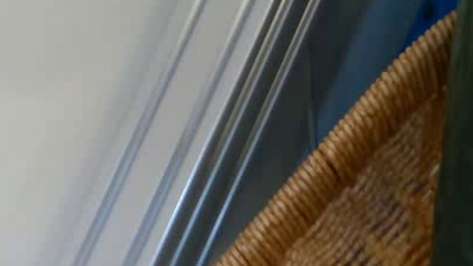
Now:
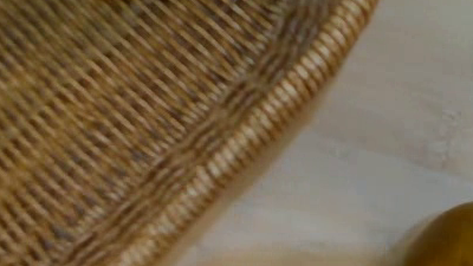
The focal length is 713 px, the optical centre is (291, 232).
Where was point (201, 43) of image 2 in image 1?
out of view
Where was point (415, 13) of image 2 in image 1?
out of view
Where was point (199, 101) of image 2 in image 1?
out of view
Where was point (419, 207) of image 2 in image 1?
out of view
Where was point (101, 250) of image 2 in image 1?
out of view
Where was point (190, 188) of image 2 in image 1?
out of view
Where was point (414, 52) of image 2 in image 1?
out of view
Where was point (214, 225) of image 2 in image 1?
out of view
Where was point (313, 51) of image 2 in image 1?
out of view
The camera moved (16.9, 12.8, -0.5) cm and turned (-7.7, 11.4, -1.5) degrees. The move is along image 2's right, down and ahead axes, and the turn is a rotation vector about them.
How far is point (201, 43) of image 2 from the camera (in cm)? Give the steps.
Match in image 1: out of view, so can't triangulate
Depth ≈ 28.4 cm
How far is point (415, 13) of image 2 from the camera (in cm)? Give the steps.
Match in image 1: out of view, so can't triangulate
Depth ≈ 27.5 cm
